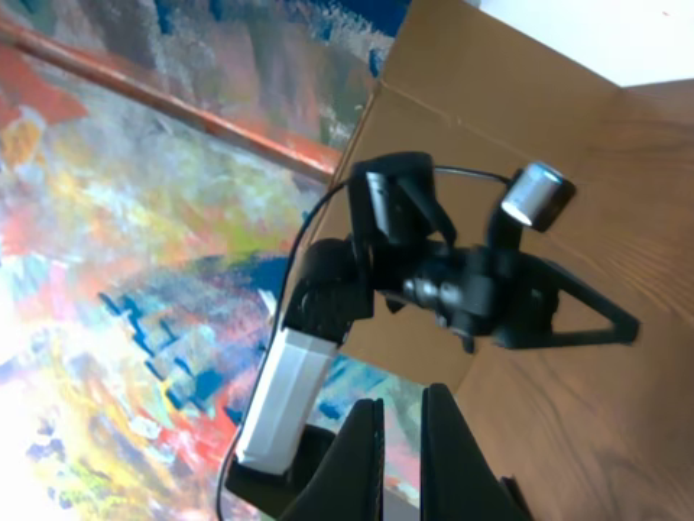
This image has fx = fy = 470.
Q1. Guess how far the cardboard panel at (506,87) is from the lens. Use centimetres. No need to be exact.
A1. 96cm

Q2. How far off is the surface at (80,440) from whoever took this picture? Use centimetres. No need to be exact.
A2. 126cm

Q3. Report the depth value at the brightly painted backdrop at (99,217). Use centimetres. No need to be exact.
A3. 108cm

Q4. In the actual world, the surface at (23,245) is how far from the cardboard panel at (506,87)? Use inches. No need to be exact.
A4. 44in

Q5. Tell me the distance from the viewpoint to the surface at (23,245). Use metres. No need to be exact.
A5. 1.10m

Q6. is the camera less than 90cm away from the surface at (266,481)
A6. yep

